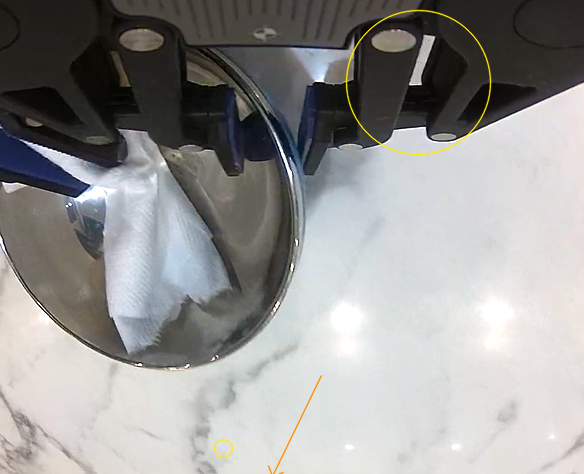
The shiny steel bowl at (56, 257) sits 163 millimeters from the camera.
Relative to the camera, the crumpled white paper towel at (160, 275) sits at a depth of 160 millimeters.
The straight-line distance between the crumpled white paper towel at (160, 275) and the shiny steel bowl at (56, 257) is 49 millimeters.
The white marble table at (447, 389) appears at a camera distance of 235 millimeters.
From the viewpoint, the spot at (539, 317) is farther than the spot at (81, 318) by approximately 48 millimeters.
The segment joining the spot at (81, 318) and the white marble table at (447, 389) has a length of 204 millimeters.
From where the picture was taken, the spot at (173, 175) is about 159 millimeters away.
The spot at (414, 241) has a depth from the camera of 200 millimeters.
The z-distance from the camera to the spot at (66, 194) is 155 millimeters.
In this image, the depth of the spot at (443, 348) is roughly 223 millimeters.
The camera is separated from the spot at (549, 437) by 243 millimeters.
